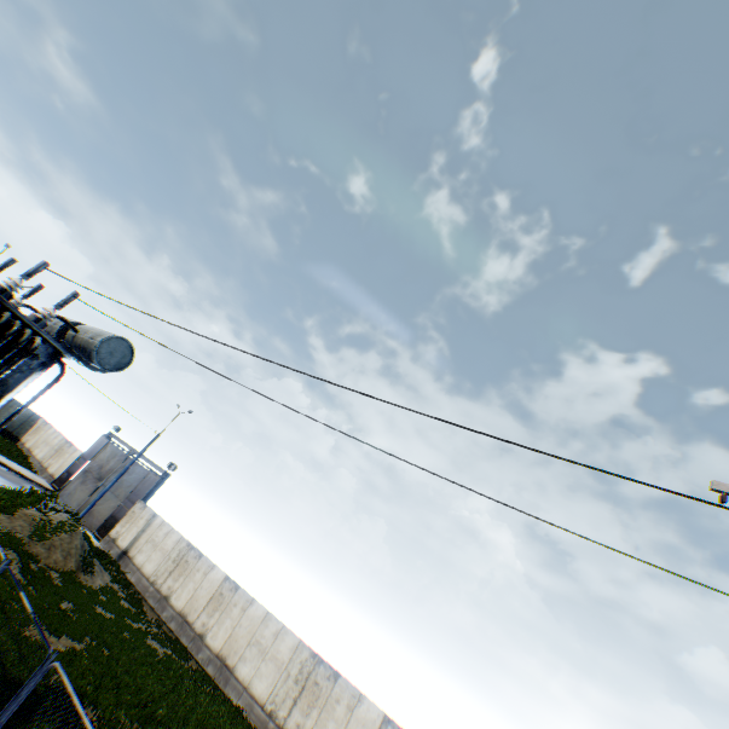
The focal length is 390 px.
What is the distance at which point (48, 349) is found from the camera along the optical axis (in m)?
7.47

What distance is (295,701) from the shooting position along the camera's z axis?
652 inches

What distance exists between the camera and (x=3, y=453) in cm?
3143

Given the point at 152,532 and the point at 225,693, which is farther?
the point at 152,532

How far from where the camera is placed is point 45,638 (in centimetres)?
760

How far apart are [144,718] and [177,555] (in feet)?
41.7

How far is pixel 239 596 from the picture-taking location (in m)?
20.6

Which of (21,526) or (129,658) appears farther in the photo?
(21,526)

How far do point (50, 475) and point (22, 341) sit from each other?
36220 mm

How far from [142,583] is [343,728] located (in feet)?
49.0

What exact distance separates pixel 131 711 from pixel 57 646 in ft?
12.3

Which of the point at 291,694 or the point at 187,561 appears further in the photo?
the point at 187,561

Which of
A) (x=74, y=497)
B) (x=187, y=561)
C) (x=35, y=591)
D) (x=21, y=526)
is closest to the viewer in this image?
(x=35, y=591)

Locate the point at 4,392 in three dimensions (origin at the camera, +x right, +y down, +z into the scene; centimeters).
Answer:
(-677, 54, 706)

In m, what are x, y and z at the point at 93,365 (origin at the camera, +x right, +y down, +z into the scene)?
(-5.95, 0.04, 8.32)

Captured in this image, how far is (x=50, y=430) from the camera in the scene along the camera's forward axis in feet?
127

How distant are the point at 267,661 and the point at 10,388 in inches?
693

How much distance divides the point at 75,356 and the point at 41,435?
41573 mm

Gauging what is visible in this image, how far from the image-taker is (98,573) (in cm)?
2031

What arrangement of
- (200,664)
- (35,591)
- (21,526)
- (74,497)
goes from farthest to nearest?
(74,497)
(200,664)
(21,526)
(35,591)

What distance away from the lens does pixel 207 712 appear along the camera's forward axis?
572 inches

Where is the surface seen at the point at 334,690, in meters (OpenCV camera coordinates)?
(-1.35, 14.17, 16.40)

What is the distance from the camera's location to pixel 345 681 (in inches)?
650
